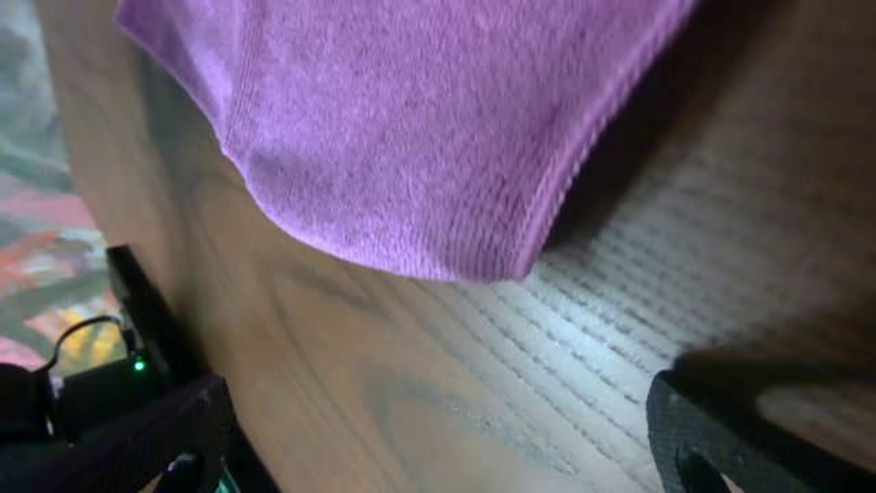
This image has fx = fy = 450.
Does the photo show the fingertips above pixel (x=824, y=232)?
no
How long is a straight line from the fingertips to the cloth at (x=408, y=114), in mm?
80
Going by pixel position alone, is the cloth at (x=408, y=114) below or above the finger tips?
above
